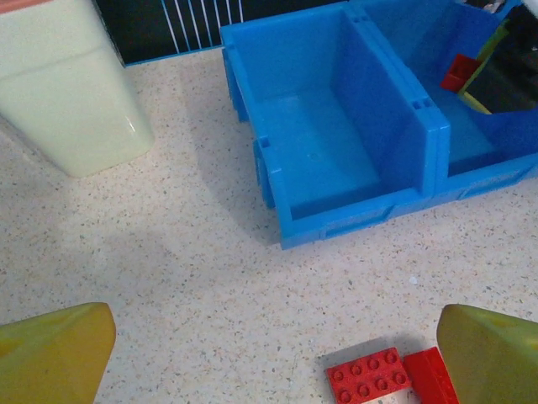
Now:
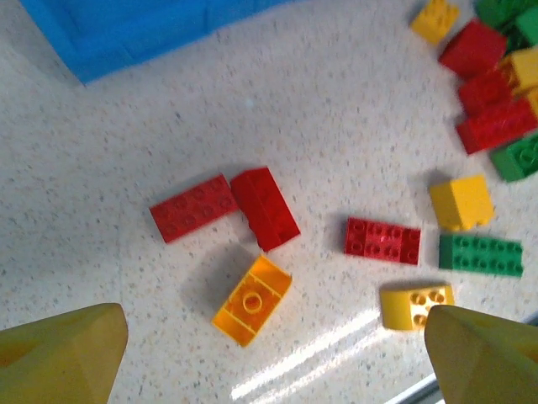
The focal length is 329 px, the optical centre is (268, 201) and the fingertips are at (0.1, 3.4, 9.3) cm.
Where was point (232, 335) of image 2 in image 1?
out of view
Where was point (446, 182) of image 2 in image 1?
out of view
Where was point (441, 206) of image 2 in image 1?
out of view
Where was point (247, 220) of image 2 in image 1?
[419, 399]
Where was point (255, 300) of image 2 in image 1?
out of view
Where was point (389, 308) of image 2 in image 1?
out of view
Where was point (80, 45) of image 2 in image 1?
[296, 224]
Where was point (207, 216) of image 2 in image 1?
[380, 389]
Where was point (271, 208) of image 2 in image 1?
[446, 392]
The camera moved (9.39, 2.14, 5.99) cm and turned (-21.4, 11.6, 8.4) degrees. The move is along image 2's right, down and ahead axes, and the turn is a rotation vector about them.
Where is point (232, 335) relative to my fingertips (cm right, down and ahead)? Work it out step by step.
Match in image 1: out of view, so can't triangulate
Estimated depth ≈ 23.9 cm
Right of the camera = (x - centre x) · depth / focal length = (232 - 268) · 23.9 / 329 = -2.6 cm
Down from the camera = (y - centre y) · depth / focal length = (335 - 201) · 23.9 / 329 = 9.7 cm
Offset = (right, down, depth) - fingertips = (-2.6, 9.7, 23.9) - (0.1, 3.4, 9.3) = (-2.7, 6.3, 14.6) cm
Between the fingers? no
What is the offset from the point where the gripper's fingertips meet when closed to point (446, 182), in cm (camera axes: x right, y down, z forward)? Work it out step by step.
Match in image 1: out of view, so can't triangulate
Estimated depth ≈ 27.5 cm
Right of the camera = (x - centre x) · depth / focal length = (446 - 268) · 27.5 / 329 = 14.9 cm
Down from the camera = (y - centre y) · depth / focal length = (182 - 201) · 27.5 / 329 = -1.6 cm
Offset = (right, down, depth) - fingertips = (14.9, -1.6, 27.5) - (0.1, 3.4, 9.3) = (14.8, -5.0, 18.2) cm
Between the fingers? no
